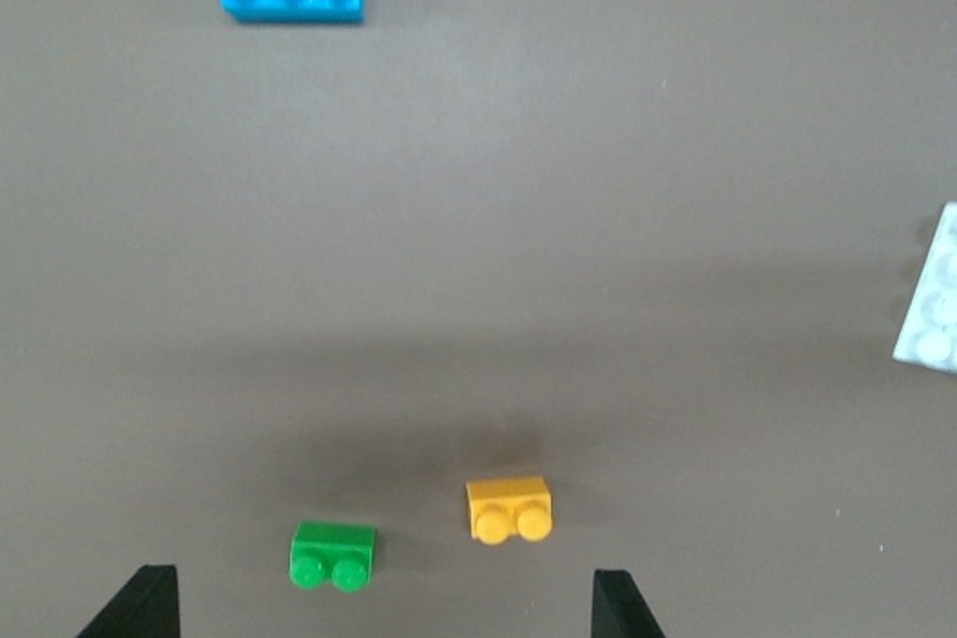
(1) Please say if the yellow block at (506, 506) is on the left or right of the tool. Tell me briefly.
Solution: The yellow block at (506, 506) lies to the gripper's right.
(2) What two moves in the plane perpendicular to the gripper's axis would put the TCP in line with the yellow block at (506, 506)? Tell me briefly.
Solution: You'd move 6.6 centimeters to the right and 11.3 centimeters down.
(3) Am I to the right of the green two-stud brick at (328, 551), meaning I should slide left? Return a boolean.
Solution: true
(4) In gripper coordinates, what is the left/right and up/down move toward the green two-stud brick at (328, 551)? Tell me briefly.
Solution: Go 7.0 centimeters to the left and 14.8 centimeters down.
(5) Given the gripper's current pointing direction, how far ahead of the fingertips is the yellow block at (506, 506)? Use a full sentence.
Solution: The axial distance from the jaws to the yellow block at (506, 506) is 36.5 centimeters.
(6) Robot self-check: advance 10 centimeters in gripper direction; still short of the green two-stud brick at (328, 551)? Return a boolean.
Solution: true
